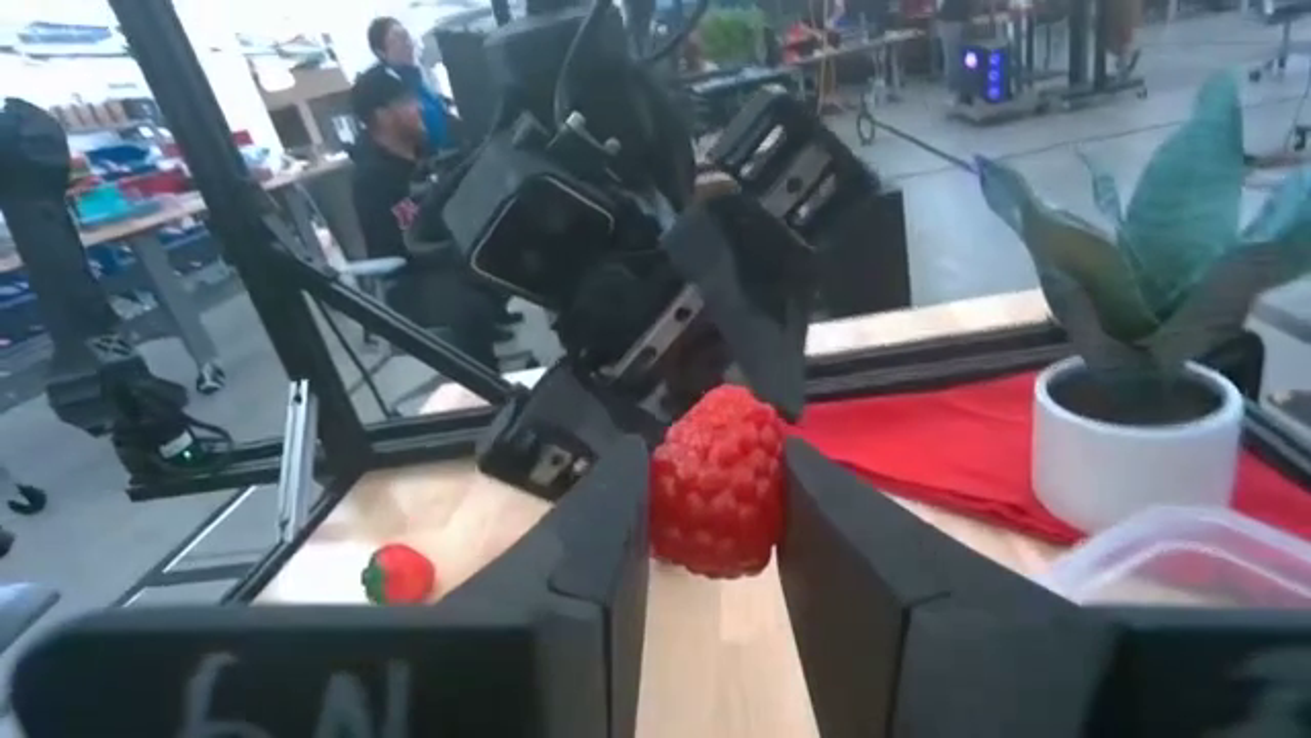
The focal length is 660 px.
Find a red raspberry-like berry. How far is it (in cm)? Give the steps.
Pixel: (715, 478)
Edges: (712, 577), (723, 384)
Size in pixels = sqrt((723 - 712)^2 + (577 - 384)^2) = 193 px
Physical size ≈ 3.0 cm
Distance = focal length * physical size / size in pixels = 660 * 3.0 / 193 = 10.3 cm
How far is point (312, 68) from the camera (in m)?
3.967
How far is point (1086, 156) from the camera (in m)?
3.666
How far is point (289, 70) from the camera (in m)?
3.934
